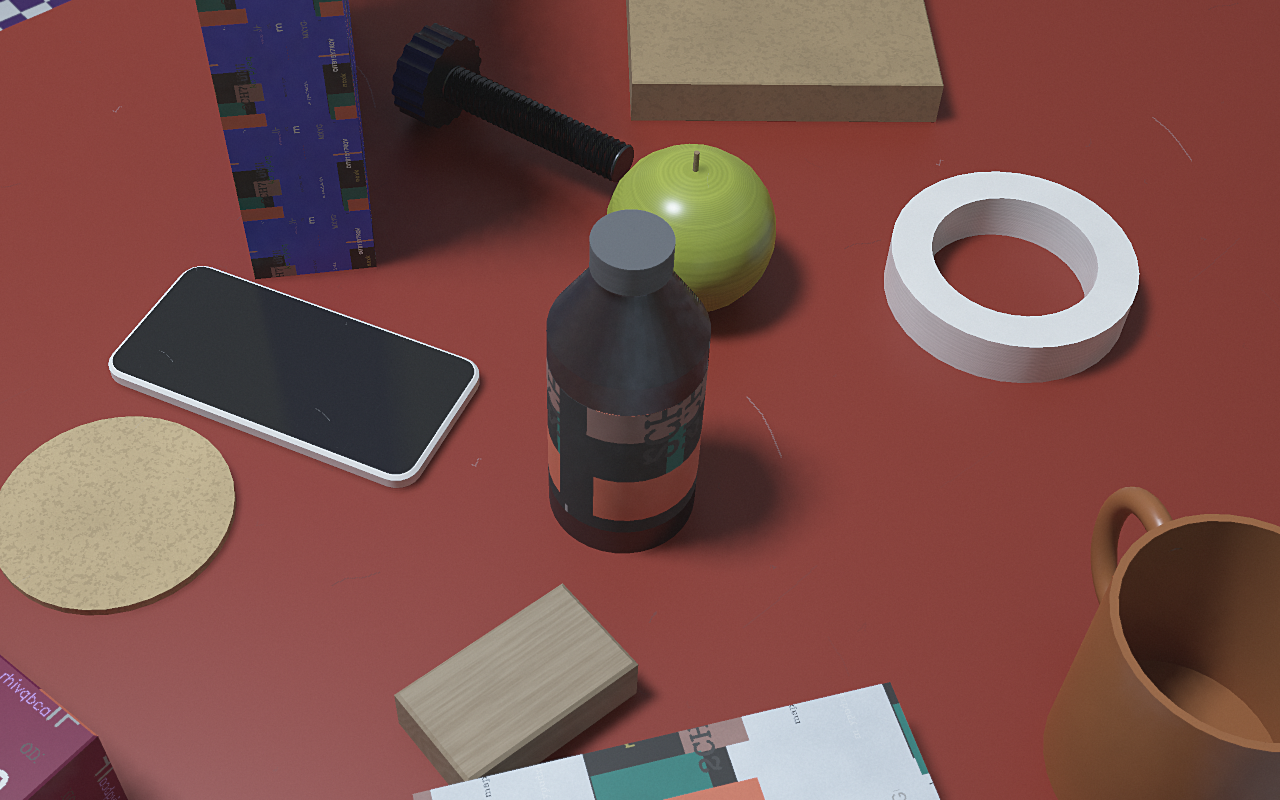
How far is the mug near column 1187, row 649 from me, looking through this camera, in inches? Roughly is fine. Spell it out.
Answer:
Twenty-four inches.
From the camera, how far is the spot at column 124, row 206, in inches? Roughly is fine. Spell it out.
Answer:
Thirty-one inches.
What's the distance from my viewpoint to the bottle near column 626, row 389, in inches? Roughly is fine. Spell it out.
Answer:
Twenty-three inches.
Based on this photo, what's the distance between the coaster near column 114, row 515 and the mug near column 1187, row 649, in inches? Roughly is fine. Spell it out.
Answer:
Seventeen inches.
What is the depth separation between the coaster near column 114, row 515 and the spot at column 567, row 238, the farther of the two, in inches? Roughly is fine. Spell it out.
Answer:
Five inches.
